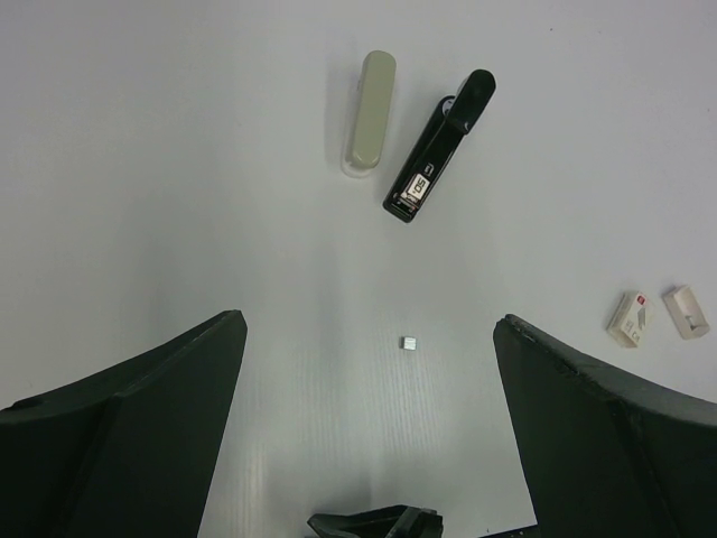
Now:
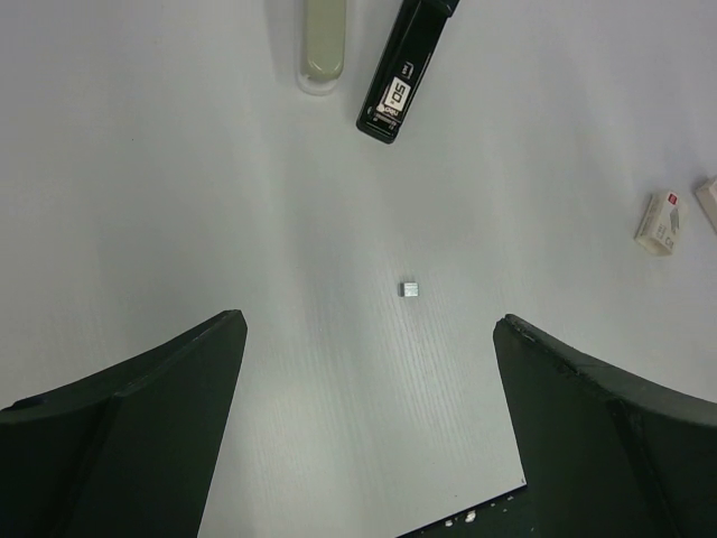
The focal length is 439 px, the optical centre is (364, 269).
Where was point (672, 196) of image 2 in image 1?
[641, 298]
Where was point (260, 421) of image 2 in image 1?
[268, 435]
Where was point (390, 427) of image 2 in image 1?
[376, 460]
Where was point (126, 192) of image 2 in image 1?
[196, 231]
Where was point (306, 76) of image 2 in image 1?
[349, 163]
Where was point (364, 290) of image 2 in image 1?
[371, 338]
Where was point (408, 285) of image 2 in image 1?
[408, 339]
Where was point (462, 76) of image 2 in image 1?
[472, 177]
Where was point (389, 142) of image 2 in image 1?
[407, 222]
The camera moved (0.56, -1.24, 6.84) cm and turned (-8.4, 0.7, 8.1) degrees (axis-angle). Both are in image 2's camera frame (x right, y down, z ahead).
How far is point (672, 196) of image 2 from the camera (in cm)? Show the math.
In image 1: (641, 298)
Lens distortion: small
Corrected for the turn = (641, 298) rotated by (8.4, -0.7, -8.1) degrees = (632, 195)
Disparity in x = 632 - 672 = -40 px
Pixels from centre = 632 - 364 = 268 px
Depth = (focal length × move right - pixels from centre × move ahead) / disparity = (439 × 0.56 - 268 × 6.84) / (-40) = (245.84 - 1833.12) / (-40) = -1587.28 / (-40) = 39.7 cm
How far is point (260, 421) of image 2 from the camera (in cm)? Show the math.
In image 1: (268, 435)
Lens distortion: small
Corrected for the turn = (268, 435) rotated by (8.4, -0.7, -8.1) degrees = (286, 377)
Disparity in y = 377 - 421 = -44 px
Pixels from centre = 377 - 269 = 108 px
Depth = (focal length × move down - pixels from centre × move ahead) / disparity = (439 × (-1.24) - 108 × 6.84) / (-44) = (-544.36 - 738.72) / (-44) = -1283.08 / (-44) = 29.2 cm
